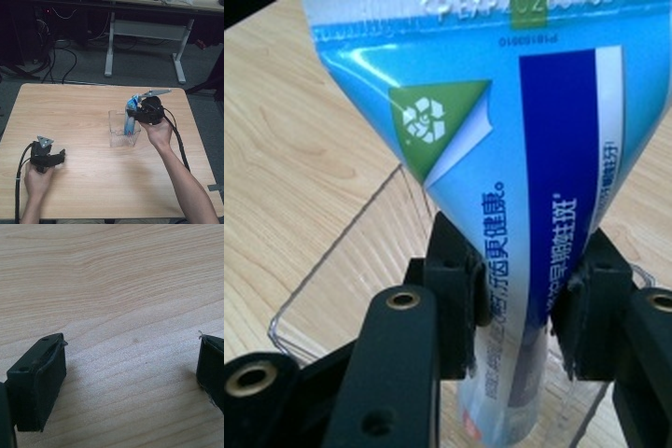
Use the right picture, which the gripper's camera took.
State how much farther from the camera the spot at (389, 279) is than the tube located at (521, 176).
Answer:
The camera's distance to the spot at (389, 279) is greater than its distance to the tube located at (521, 176) by 0.135 meters.
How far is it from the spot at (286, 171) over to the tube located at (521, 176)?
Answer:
The distance separating the spot at (286, 171) and the tube located at (521, 176) is roughly 0.317 meters.
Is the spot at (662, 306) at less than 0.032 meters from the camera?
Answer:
no
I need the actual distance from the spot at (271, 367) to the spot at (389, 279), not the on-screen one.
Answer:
The distance separating the spot at (271, 367) and the spot at (389, 279) is roughly 0.136 meters.
